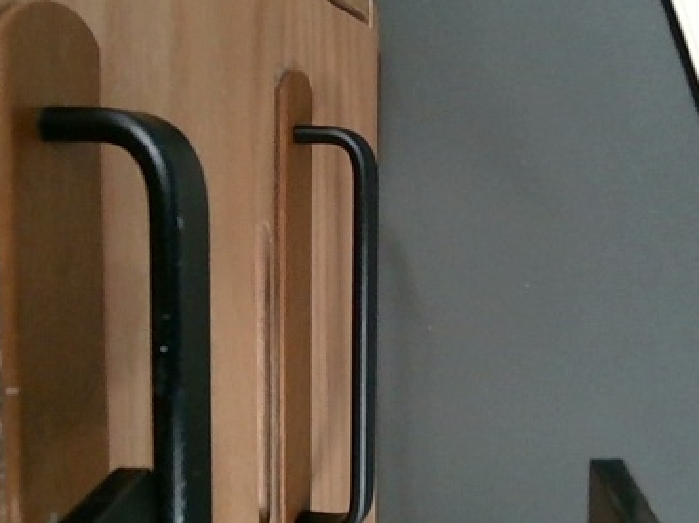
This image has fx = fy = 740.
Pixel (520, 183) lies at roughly 0.393 m from the camera.
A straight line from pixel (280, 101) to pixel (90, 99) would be 0.118 m long.
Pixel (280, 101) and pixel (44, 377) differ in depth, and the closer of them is pixel (44, 377).
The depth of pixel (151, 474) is 0.146 m.
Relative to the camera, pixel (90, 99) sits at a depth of 0.166 m.
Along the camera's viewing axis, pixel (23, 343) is 0.148 m out.
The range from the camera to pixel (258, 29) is 0.257 m.
